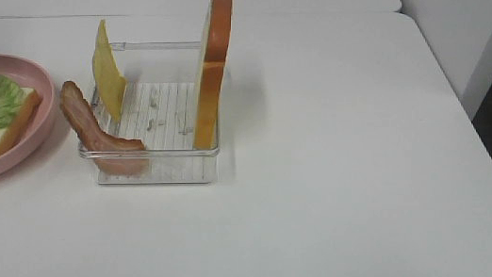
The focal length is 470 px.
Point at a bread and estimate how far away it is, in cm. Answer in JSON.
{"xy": [217, 31], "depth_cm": 41.8}
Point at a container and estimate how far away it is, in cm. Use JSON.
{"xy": [157, 70], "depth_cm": 57.8}
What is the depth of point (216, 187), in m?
0.472
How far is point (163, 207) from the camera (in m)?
0.456
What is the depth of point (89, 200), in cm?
46.4
